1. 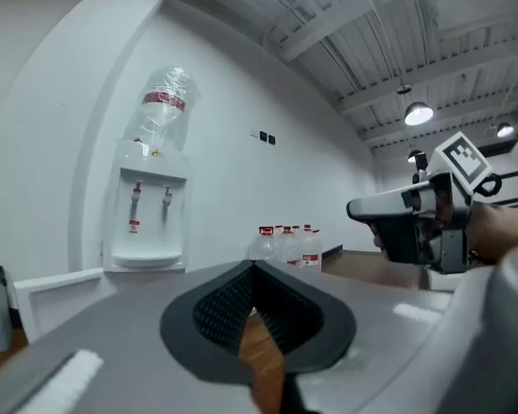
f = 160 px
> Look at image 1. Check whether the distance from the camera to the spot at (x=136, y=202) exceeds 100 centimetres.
No.
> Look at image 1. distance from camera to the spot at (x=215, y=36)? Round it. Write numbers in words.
One hundred thirteen centimetres.
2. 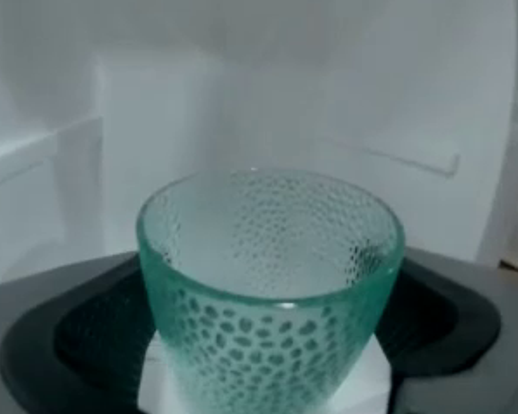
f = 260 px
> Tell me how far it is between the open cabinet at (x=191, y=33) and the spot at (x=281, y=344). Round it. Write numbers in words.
Twenty-two centimetres.
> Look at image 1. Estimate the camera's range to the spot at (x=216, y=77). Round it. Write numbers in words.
One hundred seventeen centimetres.
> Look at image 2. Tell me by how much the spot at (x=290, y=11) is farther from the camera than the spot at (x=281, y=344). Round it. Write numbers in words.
Thirteen centimetres.
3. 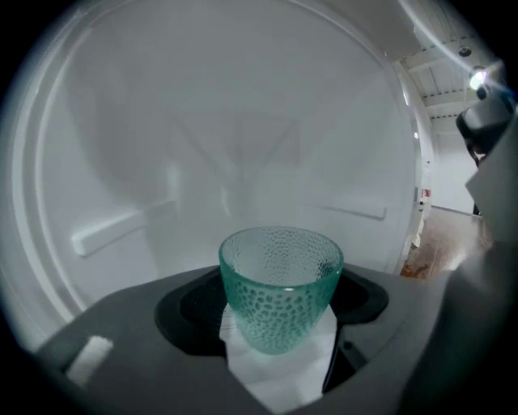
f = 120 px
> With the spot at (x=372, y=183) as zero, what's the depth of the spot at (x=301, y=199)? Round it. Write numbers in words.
Nine centimetres.
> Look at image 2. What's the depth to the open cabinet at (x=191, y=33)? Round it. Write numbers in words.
Eighteen centimetres.
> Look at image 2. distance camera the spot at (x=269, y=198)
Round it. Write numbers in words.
Eleven centimetres.
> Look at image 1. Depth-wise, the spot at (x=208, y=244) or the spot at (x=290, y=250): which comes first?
The spot at (x=208, y=244).
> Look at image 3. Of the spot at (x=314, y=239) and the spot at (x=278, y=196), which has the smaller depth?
The spot at (x=314, y=239).
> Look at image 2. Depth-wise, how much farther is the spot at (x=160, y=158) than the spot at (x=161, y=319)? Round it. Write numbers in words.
Sixteen centimetres.
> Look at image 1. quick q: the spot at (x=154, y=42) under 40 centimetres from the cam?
No.
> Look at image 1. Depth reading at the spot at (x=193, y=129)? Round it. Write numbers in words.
One hundred five centimetres.
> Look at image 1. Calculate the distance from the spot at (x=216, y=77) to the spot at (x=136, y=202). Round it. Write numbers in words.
One hundred thirty-eight centimetres.
